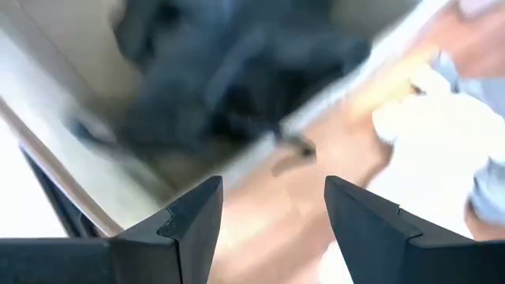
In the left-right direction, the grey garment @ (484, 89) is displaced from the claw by 33.9 cm to the right.
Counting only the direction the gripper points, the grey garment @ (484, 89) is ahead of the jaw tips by 29.5 cm.
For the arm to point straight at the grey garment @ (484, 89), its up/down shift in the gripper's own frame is 0.3 cm up.
